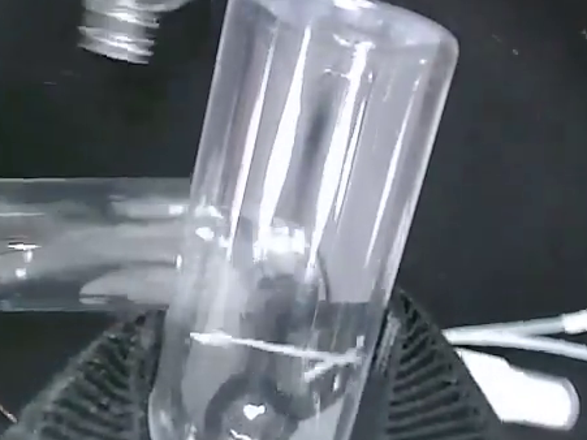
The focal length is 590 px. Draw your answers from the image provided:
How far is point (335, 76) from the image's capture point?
0.108 meters

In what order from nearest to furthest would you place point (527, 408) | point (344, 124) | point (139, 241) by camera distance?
1. point (344, 124)
2. point (139, 241)
3. point (527, 408)

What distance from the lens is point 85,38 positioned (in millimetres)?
187

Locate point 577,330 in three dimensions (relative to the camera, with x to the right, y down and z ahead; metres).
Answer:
(0.099, 0.039, 0.211)

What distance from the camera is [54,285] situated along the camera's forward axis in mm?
178

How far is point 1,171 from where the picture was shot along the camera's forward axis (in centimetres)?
19.6

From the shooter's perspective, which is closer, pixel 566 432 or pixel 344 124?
pixel 344 124

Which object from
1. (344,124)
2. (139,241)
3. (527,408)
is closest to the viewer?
(344,124)

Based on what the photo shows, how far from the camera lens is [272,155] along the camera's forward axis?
0.364 feet

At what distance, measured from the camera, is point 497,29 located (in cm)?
19.1

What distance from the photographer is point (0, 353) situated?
212 mm

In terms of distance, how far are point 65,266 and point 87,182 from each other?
27mm

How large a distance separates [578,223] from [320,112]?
0.437ft

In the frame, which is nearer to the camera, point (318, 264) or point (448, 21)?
point (318, 264)

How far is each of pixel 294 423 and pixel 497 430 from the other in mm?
42

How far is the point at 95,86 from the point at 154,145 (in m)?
0.026

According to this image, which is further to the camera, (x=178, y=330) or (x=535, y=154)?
(x=535, y=154)

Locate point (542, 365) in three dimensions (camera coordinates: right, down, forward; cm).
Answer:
(8.9, 5.2, 21.5)

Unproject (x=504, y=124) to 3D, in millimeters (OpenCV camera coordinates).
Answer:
(68, -31, 197)

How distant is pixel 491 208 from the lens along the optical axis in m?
0.203

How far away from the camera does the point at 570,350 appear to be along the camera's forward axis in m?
0.214

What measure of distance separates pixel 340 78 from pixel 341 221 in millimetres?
26

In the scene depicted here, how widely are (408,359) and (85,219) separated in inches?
4.39
